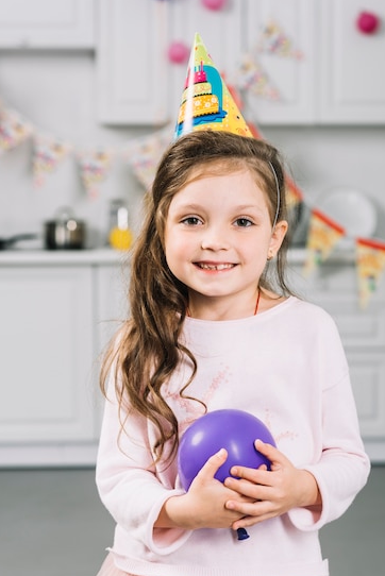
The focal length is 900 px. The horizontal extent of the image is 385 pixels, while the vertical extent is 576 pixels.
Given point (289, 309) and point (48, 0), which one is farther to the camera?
point (48, 0)

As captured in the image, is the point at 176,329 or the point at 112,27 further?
the point at 112,27

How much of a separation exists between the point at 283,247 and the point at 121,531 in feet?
1.56

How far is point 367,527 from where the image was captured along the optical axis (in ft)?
9.72

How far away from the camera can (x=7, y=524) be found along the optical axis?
3007 millimetres

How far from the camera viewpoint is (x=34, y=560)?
2.68 m

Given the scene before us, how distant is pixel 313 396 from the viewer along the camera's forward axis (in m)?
1.20

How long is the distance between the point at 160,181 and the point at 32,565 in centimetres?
178

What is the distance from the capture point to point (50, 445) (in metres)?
3.76

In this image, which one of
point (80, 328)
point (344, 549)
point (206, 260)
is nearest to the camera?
point (206, 260)

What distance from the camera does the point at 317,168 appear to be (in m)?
4.32

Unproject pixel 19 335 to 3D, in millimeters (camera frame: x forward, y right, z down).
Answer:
(3672, -702, 192)

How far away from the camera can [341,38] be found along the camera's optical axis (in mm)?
3910

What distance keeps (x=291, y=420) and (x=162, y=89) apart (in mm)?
2925

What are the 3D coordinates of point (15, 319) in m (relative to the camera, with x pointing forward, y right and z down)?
(3.67, -0.72, 0.13)

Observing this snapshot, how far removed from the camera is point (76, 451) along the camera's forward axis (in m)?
3.76

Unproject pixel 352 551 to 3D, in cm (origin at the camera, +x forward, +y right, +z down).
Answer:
(275, 49, 80)

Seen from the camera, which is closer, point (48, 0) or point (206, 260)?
point (206, 260)

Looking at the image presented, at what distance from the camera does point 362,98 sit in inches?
155

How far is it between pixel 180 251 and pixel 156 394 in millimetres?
192

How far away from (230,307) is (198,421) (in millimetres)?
197

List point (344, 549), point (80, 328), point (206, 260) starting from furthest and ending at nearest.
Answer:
1. point (80, 328)
2. point (344, 549)
3. point (206, 260)

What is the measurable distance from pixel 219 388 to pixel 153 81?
2911 mm
